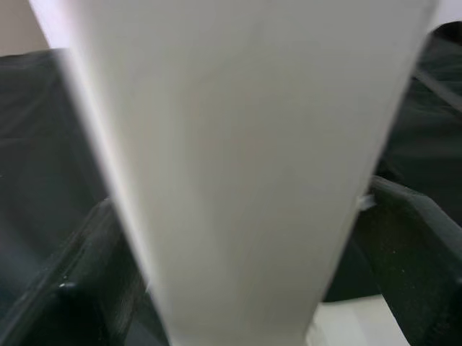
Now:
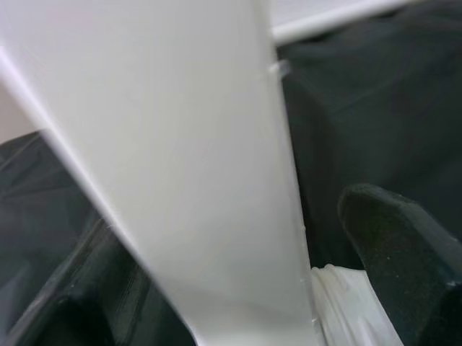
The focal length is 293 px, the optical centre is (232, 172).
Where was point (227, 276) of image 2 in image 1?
out of view
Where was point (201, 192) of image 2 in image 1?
out of view
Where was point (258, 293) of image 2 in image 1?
out of view
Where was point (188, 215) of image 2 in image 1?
out of view
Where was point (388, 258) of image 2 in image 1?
on the gripper
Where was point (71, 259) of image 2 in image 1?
on the gripper
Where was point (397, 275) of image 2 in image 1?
on the gripper
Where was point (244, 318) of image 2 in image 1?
out of view
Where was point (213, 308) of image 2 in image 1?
out of view
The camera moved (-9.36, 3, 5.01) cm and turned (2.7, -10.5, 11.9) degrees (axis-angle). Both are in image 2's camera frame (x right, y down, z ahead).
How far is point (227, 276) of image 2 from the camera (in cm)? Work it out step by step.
In image 1: out of view, so can't triangulate
Estimated depth ≈ 6.6 cm
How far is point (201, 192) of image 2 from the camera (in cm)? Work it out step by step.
In image 1: out of view, so can't triangulate
Estimated depth ≈ 5.6 cm
